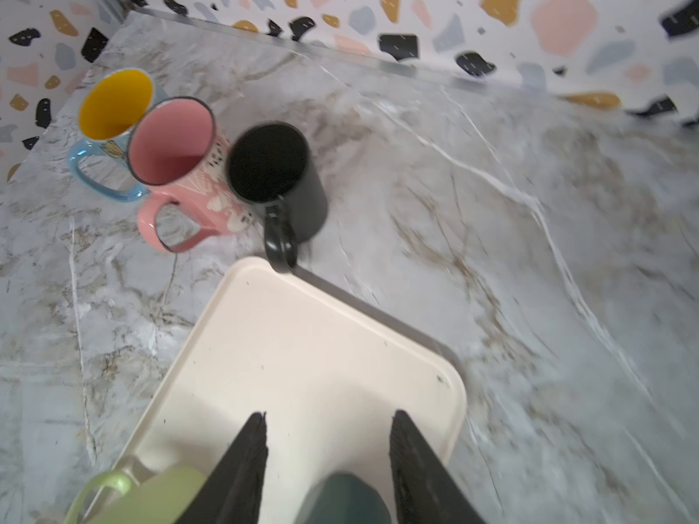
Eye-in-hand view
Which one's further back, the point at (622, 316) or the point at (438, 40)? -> Between the point at (622, 316) and the point at (438, 40), the object deeper in the scene is the point at (438, 40).
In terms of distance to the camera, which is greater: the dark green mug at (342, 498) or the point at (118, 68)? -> Comparing the point at (118, 68) and the dark green mug at (342, 498), the more distant object is the point at (118, 68).
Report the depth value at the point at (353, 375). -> The range from the camera to the point at (353, 375) is 28.9 cm.
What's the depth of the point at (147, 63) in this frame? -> The distance between the lens and the point at (147, 63) is 45.0 cm.
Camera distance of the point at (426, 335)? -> The point at (426, 335) has a depth from the camera of 29.6 cm.
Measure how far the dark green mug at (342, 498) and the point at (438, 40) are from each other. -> Going straight from the dark green mug at (342, 498) to the point at (438, 40) covers 47.4 cm.
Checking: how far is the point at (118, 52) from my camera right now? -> The camera is separated from the point at (118, 52) by 46.5 cm.
